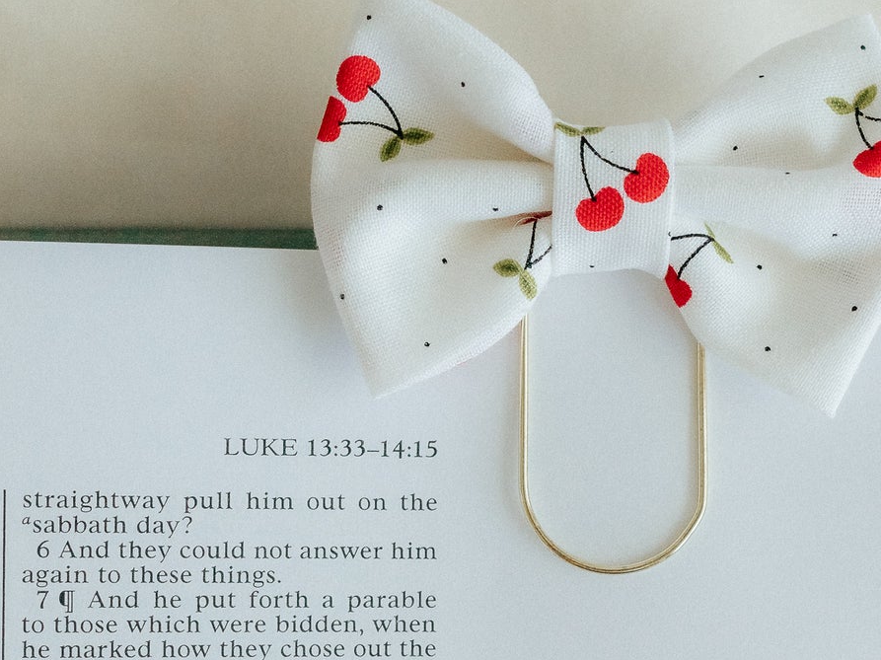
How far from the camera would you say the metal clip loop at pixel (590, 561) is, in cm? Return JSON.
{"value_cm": 21.4}
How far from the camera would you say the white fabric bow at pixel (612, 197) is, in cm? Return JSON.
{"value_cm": 20.4}
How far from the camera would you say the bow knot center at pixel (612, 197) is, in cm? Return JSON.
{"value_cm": 20.4}
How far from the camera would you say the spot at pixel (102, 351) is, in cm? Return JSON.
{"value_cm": 20.9}
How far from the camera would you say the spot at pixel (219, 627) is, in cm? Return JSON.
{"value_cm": 21.1}
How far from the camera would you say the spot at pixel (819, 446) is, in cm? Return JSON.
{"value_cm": 21.6}
